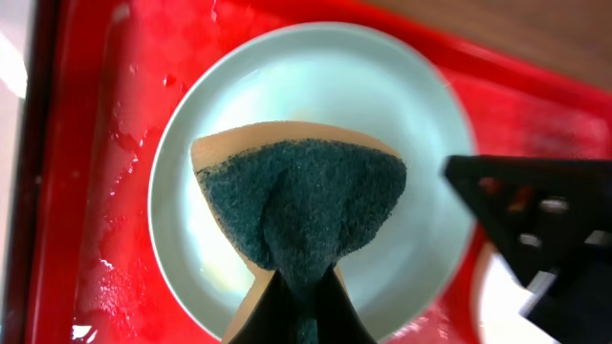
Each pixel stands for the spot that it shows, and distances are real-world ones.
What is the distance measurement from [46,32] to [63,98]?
0.03 m

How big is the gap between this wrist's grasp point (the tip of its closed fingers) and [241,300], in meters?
0.10

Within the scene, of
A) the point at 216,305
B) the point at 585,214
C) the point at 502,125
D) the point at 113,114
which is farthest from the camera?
the point at 502,125

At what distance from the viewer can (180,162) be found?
0.16 metres

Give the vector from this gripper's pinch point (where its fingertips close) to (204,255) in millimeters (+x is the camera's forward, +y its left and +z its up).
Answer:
(77, 56, -12)

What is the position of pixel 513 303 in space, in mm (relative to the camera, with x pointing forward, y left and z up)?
(237, -160, -101)

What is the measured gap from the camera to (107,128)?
0.492 feet

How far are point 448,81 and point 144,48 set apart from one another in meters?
0.18

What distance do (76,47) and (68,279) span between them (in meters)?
0.11

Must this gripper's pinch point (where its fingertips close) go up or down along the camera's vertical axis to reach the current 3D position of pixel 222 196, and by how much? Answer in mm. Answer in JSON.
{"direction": "up", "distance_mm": 28}

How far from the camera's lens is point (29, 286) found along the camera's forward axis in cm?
13.6

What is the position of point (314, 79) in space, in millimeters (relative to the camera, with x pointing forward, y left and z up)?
(175, -4, 53)

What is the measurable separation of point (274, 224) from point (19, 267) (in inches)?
5.09

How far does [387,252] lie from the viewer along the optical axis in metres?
0.20

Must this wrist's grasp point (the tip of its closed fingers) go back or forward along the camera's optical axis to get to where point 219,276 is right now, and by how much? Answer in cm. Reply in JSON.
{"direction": "forward", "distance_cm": 8.0}

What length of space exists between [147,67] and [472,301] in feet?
0.88

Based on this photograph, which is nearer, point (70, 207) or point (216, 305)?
point (70, 207)

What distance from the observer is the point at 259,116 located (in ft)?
0.56

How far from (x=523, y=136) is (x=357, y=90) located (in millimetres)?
144

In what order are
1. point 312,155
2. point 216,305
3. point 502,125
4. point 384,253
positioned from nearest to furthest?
point 312,155, point 216,305, point 384,253, point 502,125

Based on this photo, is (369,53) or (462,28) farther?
(462,28)

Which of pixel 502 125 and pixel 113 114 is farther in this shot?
pixel 502 125

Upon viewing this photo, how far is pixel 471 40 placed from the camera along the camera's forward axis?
0.694 feet

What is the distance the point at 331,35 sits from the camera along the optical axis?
16.6 centimetres

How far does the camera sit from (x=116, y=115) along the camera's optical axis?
0.15 m

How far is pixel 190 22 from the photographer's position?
0.509ft

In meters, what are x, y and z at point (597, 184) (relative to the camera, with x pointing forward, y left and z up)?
(0.125, -0.118, -0.005)
